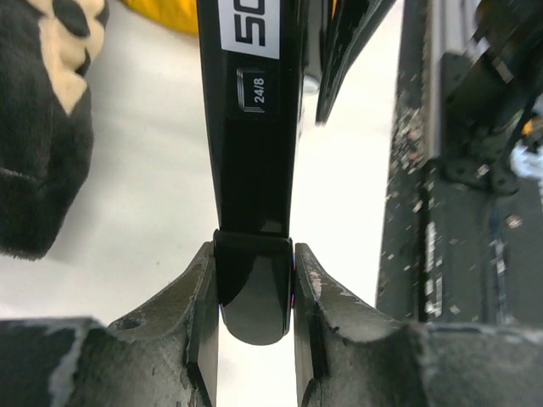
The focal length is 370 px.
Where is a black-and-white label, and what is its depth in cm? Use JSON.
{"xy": [246, 42], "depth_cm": 9.1}
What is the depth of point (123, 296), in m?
0.269
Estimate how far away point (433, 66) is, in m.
0.440
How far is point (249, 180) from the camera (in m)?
0.112
